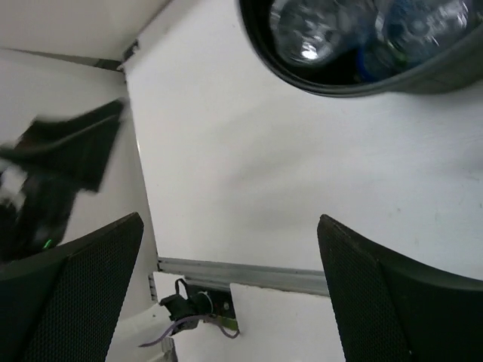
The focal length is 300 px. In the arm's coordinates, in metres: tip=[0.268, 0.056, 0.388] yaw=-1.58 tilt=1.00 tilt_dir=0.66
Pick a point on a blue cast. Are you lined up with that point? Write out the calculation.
Blue cast: at (410, 31)
Spot straight below the gripper: (424, 166)
Offset right in the image ≈ 0.005 m (measured in the arm's xy plane; from this camera angle, the point appears left of the landing spot)
Offset up in the image ≈ 0.148 m
Image right, in the arm's axes = (cos(yaw), sin(yaw)) = (cos(-1.58), sin(-1.58)) = (-0.009, -1.000)
Image up, in the arm's axes = (-sin(yaw), cos(yaw)) = (1.000, -0.009)
Move = offset right × image right + offset up × image up = 0.005 × (-0.009, -1.000) + 0.148 × (1.000, -0.009) = (0.148, -0.006) m
Target = tip + move = (0.268, 0.056) + (0.148, -0.006) = (0.416, 0.050) m
Distance to move = √(0.148² + (-0.006)²) = 0.148 m
Lined up (within 0.02 m)? 0.148 ≥ 0.02, so no
